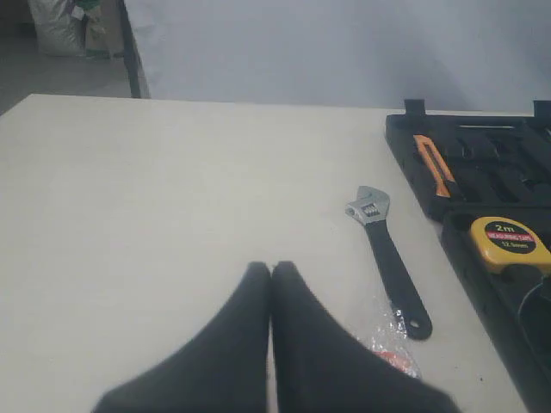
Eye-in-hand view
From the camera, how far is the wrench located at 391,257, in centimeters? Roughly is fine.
37 centimeters

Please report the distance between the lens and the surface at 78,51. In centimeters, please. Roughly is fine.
297 centimeters

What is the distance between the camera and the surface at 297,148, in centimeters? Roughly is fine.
53 centimeters

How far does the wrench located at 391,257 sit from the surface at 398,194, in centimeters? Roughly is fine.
10 centimeters

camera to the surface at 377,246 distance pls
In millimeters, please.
380 millimeters

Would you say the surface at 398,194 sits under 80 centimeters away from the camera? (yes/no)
Yes

